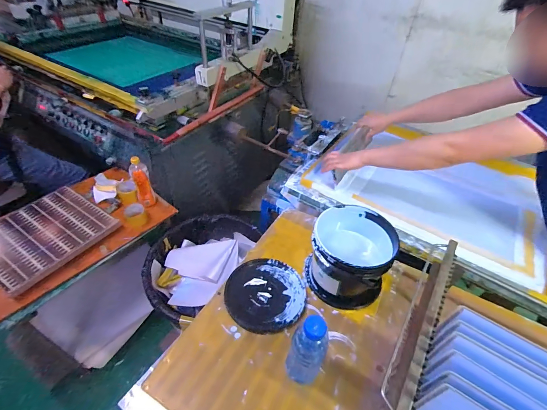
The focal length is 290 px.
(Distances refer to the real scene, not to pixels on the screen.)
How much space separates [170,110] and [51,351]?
1126mm

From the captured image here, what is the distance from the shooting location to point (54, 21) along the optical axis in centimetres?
169.4

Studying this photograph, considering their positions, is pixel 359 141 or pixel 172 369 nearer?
pixel 172 369

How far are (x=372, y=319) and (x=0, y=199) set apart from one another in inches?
75.48

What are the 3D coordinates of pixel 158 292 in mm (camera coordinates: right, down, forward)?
(-434, 332, 1096)

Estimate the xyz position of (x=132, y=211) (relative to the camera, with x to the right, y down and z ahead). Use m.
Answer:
(-0.573, 0.028, 1.178)

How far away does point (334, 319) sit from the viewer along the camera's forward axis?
0.735 m

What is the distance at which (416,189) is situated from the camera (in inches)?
45.02

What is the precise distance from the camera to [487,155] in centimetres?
76.2

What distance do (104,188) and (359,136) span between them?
3.891 ft

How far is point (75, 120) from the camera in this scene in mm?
1452

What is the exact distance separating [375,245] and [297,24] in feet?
5.690

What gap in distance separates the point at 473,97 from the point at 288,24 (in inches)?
37.56

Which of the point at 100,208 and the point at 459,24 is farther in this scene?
the point at 459,24

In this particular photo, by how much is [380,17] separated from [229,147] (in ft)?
3.806

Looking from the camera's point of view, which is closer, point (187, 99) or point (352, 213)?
point (352, 213)

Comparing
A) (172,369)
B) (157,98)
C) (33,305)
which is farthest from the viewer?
(157,98)

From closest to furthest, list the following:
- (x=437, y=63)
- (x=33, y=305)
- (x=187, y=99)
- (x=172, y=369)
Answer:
(x=172, y=369)
(x=33, y=305)
(x=187, y=99)
(x=437, y=63)

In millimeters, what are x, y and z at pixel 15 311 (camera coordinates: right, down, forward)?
(-782, 323, 880)

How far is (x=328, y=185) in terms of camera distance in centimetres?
112.1

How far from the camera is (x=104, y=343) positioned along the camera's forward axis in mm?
1313

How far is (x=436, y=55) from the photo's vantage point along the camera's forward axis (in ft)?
5.331

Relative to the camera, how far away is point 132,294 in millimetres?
1424
